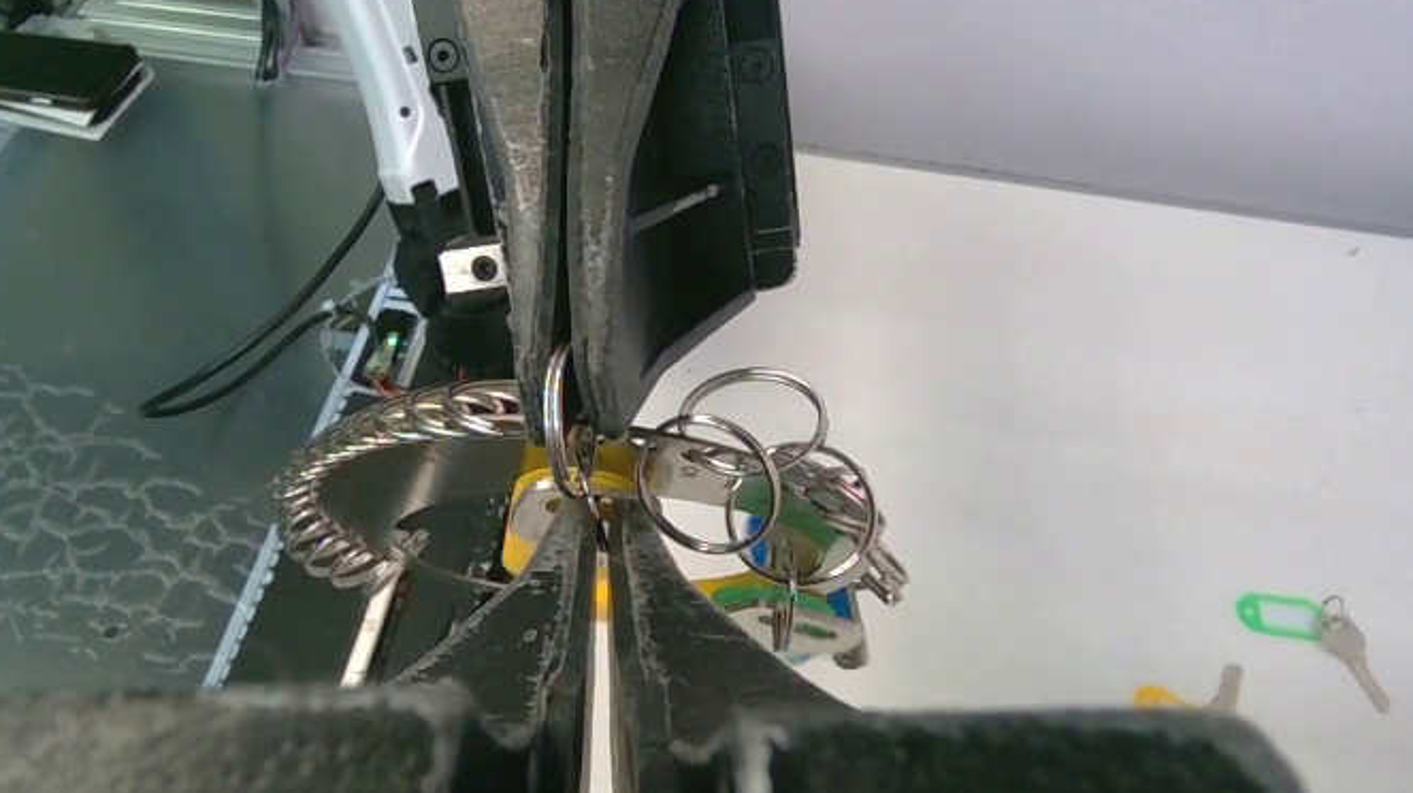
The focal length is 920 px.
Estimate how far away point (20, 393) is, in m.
0.575
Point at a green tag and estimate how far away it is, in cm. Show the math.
Position in the image: (1273, 615)
Edge pixels: (1238, 611), (1318, 621)
Apparent size = sqrt((1318 - 1238)^2 + (621 - 611)^2) = 81 px
True size: about 4.4 cm
Depth = focal length * true size / apparent size = 920 * 4.4 / 81 = 50.0 cm
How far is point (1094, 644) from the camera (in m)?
0.496
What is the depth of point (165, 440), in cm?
55.7
